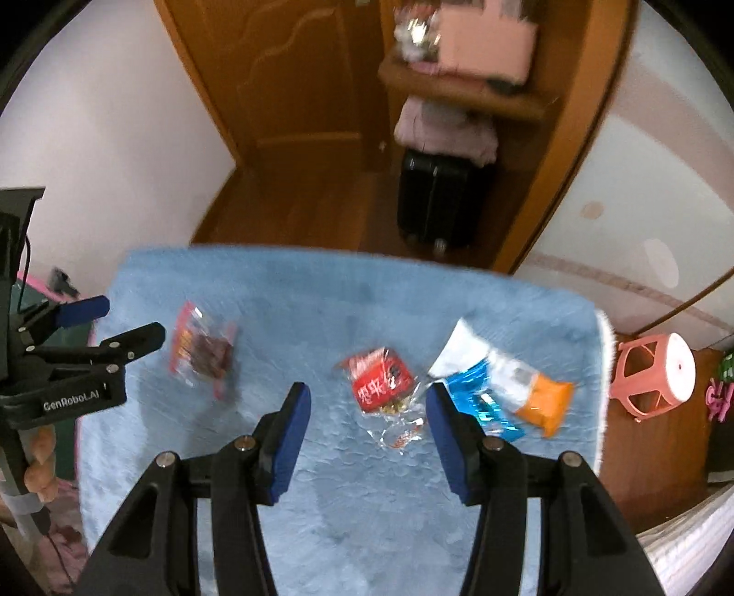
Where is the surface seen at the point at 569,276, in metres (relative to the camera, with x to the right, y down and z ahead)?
(0.567, -0.110, 0.632)

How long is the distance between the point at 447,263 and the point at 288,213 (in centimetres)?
73.3

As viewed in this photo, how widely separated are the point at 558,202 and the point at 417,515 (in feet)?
1.835

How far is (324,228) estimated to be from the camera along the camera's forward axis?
113.2 cm

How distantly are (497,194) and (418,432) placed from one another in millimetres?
646

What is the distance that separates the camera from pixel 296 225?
1154 millimetres

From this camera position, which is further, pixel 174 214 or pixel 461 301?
pixel 174 214

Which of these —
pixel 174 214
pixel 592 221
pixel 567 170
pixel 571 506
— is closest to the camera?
pixel 571 506

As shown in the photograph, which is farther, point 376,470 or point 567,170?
point 567,170

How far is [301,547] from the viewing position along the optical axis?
182 mm

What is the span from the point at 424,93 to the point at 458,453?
514 millimetres

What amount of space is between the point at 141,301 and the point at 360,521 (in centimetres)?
37.3

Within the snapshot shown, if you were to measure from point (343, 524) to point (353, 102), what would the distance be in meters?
1.240

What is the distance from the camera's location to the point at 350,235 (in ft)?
3.619

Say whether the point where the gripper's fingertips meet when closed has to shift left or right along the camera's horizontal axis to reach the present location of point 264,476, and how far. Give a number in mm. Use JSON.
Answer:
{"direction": "left", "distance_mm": 30}

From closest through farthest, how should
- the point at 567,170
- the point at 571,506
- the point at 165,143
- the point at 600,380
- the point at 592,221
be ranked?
the point at 571,506 → the point at 600,380 → the point at 567,170 → the point at 592,221 → the point at 165,143

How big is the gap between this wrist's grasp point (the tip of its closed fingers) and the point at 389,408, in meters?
0.081

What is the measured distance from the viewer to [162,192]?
862 mm

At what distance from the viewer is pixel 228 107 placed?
918 mm

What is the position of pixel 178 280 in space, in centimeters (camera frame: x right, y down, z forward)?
(-23.8, -4.4, 29.4)

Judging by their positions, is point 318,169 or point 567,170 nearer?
point 567,170

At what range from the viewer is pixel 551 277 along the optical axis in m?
0.666

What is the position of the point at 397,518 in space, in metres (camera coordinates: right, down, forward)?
(0.025, 0.168, 0.187)

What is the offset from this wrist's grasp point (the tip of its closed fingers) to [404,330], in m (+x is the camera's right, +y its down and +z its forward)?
(0.031, -0.023, 0.114)

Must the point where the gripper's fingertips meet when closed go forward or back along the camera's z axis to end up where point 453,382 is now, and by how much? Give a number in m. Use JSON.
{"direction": "forward", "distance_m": 0.070}

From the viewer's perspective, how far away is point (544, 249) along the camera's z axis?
1.863 ft

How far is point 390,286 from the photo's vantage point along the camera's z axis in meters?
0.259
